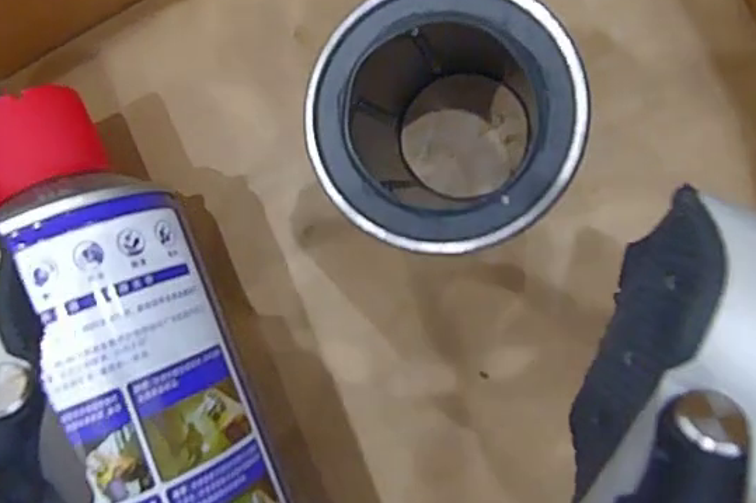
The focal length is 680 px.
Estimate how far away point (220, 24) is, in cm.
21.1
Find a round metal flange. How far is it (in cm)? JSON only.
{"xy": [359, 131], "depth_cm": 13.8}
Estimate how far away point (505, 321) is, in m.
0.19
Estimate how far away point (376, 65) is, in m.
0.14
